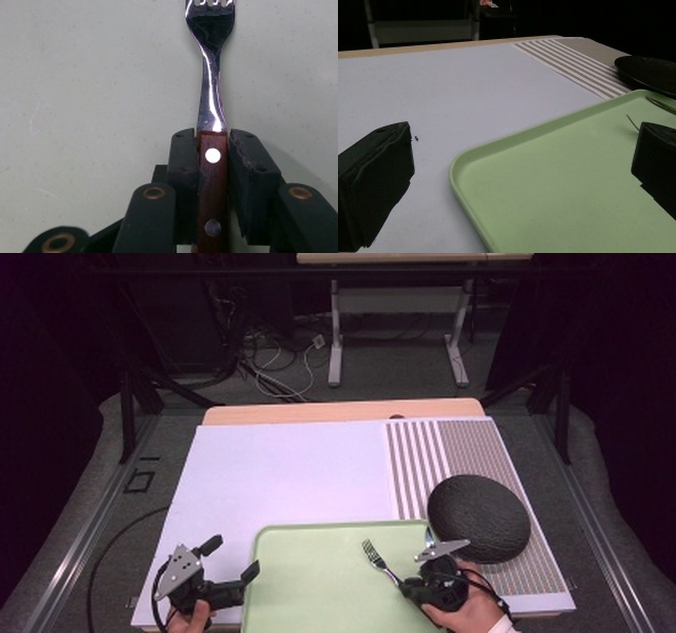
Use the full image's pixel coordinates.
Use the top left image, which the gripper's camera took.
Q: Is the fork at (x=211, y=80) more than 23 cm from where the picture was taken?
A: No.
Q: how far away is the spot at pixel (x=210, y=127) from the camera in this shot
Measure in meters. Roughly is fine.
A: 0.09 m.
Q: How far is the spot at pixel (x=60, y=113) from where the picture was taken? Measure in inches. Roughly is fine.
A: 6 in.
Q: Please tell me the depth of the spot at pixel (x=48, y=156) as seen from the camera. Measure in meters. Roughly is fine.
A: 0.14 m.
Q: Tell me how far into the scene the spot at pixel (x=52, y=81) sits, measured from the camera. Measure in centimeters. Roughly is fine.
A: 15 cm.
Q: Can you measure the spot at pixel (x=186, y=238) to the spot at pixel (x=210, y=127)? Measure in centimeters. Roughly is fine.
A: 4 cm.
